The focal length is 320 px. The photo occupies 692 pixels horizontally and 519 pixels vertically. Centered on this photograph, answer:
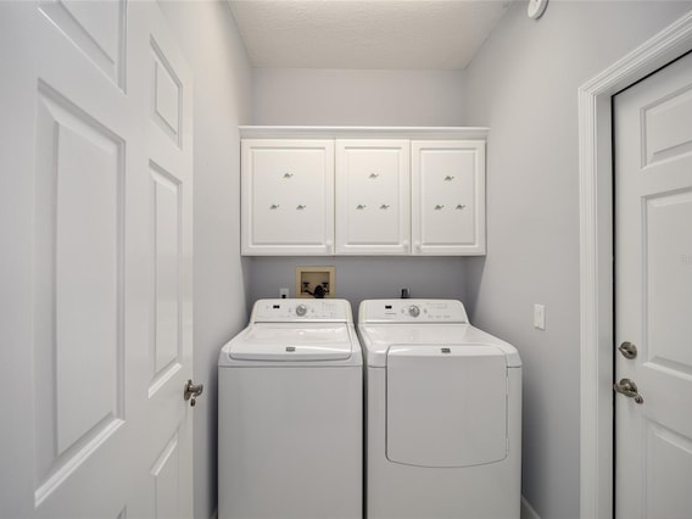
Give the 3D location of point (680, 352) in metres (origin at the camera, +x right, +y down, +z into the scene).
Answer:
(1.09, 0.30, 1.10)

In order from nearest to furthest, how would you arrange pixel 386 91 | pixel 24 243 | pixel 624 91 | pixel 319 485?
1. pixel 24 243
2. pixel 624 91
3. pixel 319 485
4. pixel 386 91

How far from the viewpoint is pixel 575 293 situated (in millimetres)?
1392

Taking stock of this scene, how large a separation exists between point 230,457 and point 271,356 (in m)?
0.51

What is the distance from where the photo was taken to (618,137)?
1.31m

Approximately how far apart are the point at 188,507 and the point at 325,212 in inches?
62.1

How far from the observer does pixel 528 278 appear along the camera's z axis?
1712mm

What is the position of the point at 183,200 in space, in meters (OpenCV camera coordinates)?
(-0.52, -0.19, 1.02)

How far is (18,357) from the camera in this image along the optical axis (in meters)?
0.41

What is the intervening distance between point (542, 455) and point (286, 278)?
69.8 inches

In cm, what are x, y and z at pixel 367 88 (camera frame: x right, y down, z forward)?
(15, -128, 242)

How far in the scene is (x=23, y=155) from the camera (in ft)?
1.37

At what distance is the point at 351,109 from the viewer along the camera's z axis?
2420 mm

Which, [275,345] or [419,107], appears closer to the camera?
[275,345]

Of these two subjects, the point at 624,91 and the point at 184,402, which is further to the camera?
the point at 624,91

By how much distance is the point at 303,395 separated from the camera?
1.52 meters

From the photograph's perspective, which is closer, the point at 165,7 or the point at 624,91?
the point at 165,7

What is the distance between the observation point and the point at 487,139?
2124 mm

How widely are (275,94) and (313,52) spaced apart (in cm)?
39

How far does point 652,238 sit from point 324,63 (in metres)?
2.15

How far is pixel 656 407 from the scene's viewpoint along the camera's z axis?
118 cm

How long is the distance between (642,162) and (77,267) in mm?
1713

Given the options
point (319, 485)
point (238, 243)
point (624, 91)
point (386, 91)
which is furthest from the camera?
point (386, 91)
